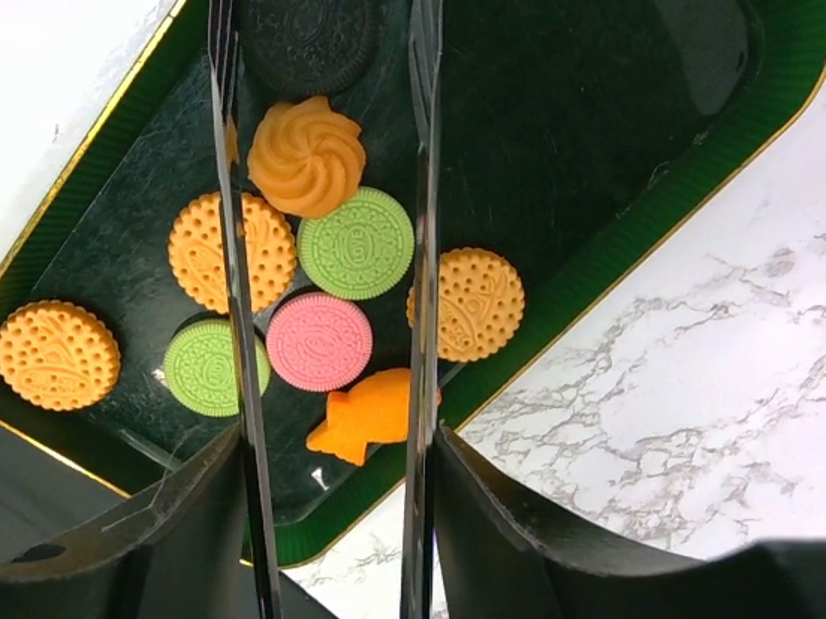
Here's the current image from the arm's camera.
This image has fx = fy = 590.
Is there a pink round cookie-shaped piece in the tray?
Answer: Yes, a pink round piece sits among the others in the tray.
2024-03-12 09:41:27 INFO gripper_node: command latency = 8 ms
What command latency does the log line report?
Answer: The log line reports a command latency of 8 ms.
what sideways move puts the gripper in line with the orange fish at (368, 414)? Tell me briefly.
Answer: Best guess: 0.5 inches right.
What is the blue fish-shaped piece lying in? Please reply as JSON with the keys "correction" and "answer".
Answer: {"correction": "The fish-shaped piece is orange, not blue.", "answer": "It is lying in a dark green tray."}
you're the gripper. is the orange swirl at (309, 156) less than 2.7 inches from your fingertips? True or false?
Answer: false
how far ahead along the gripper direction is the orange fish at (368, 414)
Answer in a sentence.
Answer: I'd say 2.5 inches.
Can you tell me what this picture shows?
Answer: A gripper's two fingers reach over a dark green tray holding colourful cookie-shaped pieces, with a white marbled surface beside it.
